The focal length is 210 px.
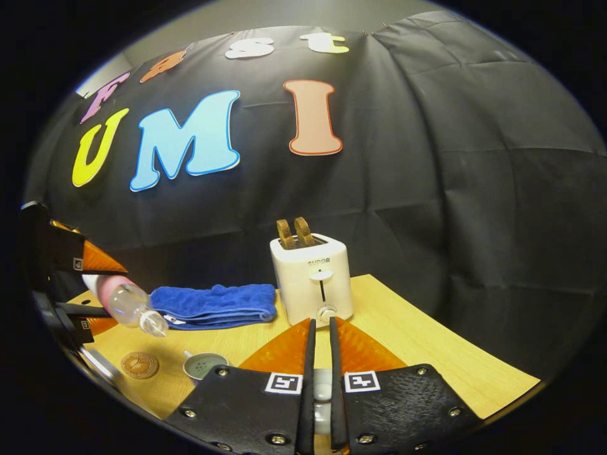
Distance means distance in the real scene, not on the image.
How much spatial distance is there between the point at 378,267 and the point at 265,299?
34.9cm

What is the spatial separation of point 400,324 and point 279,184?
0.46 m

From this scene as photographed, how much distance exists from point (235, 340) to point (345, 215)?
17.80 inches

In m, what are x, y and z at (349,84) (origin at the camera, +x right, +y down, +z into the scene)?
(0.147, -0.583, 0.535)

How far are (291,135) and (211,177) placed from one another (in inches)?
10.00

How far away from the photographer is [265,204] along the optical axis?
519 millimetres

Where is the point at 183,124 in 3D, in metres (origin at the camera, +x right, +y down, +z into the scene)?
(-0.362, -0.345, 0.443)

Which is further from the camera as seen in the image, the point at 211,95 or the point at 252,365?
the point at 211,95

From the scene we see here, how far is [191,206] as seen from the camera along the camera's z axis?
0.47m

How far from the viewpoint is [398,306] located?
34.3 centimetres

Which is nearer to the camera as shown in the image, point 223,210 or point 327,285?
point 327,285

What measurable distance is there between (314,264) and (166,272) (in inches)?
18.15

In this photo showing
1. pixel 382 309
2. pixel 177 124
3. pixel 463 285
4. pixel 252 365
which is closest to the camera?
pixel 252 365

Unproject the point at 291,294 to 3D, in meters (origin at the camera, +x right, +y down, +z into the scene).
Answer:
(-0.020, 0.122, 0.309)

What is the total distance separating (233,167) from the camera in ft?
1.59

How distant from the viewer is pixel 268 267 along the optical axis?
535mm

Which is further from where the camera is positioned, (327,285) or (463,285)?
(463,285)

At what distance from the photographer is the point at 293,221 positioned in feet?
1.76

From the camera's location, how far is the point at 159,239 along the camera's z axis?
46.3 cm

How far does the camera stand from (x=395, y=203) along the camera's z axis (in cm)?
53.3

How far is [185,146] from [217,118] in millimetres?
128

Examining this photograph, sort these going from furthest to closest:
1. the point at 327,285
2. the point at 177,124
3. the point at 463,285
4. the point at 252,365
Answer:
the point at 177,124 > the point at 463,285 > the point at 327,285 > the point at 252,365

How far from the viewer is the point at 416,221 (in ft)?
1.65
